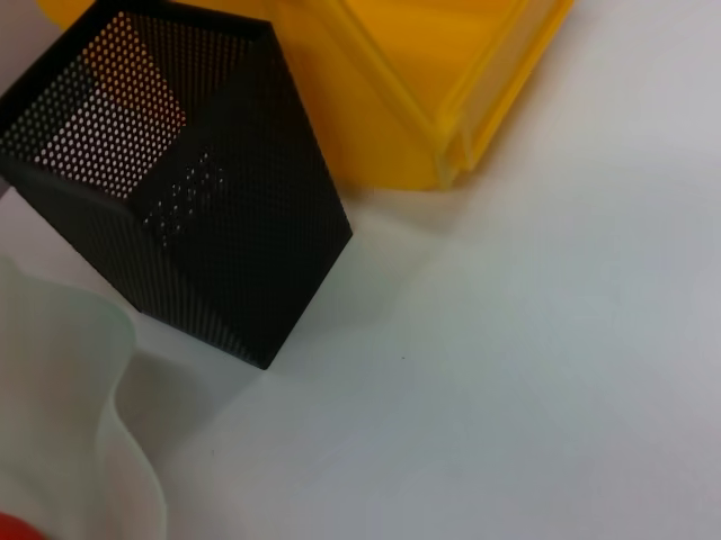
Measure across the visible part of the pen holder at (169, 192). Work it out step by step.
Real span ≈ 12.7 cm
Opposite edges: (66, 33), (322, 283)
Apparent span = √((322 - 66)² + (283 - 33)²) = 358 px
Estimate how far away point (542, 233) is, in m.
0.271
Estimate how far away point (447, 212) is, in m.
0.287
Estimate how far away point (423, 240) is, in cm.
28.2
